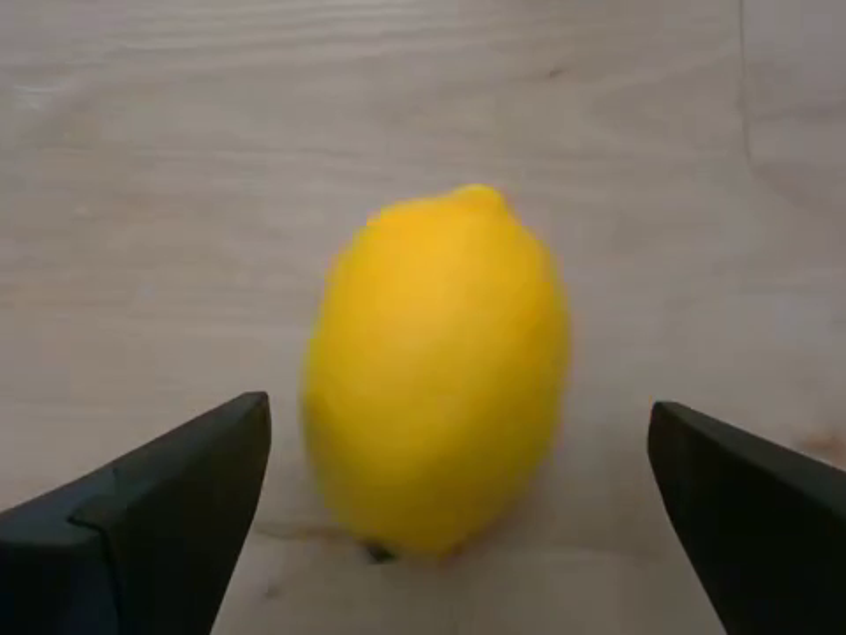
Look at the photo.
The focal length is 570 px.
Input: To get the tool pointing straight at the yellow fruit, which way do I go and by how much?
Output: Left: 0.3 inches and up: 0.7 inches.
